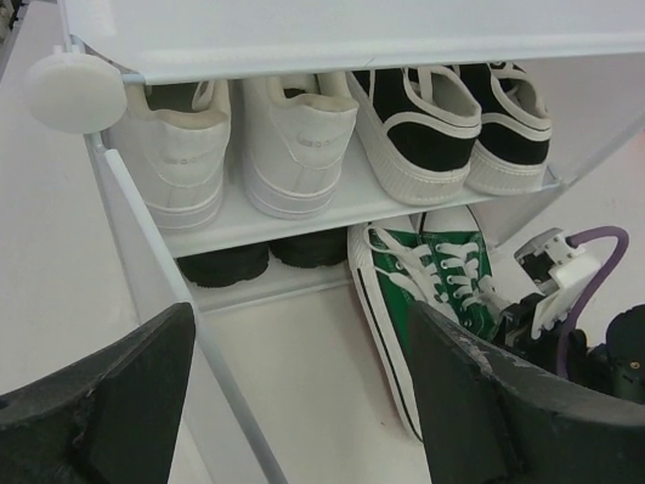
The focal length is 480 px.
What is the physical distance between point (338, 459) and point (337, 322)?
0.434ft

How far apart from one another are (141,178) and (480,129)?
242 millimetres

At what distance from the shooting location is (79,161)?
0.515 metres

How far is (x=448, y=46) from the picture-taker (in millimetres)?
237

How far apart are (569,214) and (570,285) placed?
35.1 centimetres

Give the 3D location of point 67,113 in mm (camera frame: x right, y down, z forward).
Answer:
(-87, -44, 157)

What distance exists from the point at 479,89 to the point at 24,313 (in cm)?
44.8

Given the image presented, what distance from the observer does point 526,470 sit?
0.069 metres

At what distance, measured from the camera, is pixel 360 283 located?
45.9 cm

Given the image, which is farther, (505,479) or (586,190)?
(586,190)

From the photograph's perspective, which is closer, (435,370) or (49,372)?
(435,370)

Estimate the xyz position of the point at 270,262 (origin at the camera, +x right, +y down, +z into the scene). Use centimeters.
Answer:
(-5.7, 2.2, 51.3)

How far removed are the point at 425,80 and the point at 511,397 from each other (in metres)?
0.326

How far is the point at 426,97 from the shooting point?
366mm

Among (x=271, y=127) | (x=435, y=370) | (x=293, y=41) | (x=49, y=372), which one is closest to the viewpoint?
(x=435, y=370)

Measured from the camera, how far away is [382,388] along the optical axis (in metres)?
0.478

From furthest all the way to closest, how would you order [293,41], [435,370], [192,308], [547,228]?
1. [547,228]
2. [293,41]
3. [192,308]
4. [435,370]

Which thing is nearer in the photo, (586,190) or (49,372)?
(49,372)

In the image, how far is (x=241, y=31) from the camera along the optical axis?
0.688ft

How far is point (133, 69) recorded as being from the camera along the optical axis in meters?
0.185

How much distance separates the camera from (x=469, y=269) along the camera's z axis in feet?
1.669

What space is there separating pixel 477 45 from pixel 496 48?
0.037ft

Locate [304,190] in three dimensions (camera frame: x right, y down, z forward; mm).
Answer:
(-13, -36, 328)
